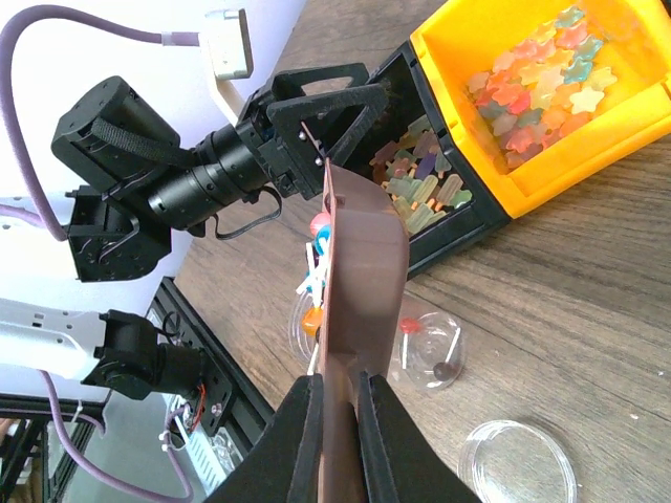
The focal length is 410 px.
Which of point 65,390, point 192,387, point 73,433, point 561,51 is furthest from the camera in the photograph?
point 73,433

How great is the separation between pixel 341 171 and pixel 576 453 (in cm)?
21.6

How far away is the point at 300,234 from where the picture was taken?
511 mm

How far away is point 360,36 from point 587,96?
1.218ft

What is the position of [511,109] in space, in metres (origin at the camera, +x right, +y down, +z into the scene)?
(0.145, -0.116, 0.330)

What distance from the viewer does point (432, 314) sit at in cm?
33.2

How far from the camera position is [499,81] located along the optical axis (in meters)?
0.35

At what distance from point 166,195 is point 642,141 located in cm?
32.1

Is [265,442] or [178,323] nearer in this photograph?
[265,442]

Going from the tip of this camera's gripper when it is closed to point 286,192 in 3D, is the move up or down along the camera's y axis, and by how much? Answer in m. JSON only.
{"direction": "up", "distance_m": 0.079}

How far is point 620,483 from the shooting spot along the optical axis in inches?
8.44

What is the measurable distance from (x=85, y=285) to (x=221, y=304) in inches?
12.48

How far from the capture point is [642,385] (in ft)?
0.73

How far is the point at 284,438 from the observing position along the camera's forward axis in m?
0.07

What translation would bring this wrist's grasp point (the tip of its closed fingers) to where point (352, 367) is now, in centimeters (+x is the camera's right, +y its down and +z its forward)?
(0.4, -0.4, 1.2)

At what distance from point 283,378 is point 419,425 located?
0.18 metres

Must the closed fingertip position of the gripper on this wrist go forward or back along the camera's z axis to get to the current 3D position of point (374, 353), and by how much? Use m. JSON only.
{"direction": "forward", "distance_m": 0.018}

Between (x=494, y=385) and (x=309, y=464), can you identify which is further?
(x=494, y=385)

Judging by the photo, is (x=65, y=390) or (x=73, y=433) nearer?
(x=65, y=390)

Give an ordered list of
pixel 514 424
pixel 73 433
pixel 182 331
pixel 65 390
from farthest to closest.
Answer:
pixel 73 433
pixel 65 390
pixel 182 331
pixel 514 424

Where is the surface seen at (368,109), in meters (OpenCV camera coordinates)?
(0.024, -0.097, 0.278)

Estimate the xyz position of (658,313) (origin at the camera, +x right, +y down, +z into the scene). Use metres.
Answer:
(0.183, 0.035, 0.227)

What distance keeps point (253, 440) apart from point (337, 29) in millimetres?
588

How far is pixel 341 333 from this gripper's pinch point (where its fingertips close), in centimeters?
1.9

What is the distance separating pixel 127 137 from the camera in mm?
270

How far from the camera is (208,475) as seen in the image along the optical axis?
1.557 ft

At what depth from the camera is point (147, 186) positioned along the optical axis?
0.32 m
